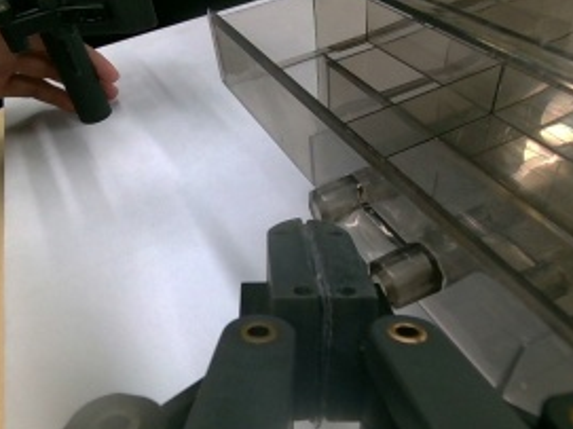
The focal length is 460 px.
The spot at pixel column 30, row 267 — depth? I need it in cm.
22.8
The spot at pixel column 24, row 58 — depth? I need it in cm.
31.8
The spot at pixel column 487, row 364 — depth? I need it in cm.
8.6
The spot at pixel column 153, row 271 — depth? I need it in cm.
21.7
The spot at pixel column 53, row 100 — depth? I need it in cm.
33.7
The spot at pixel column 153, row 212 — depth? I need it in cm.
24.7
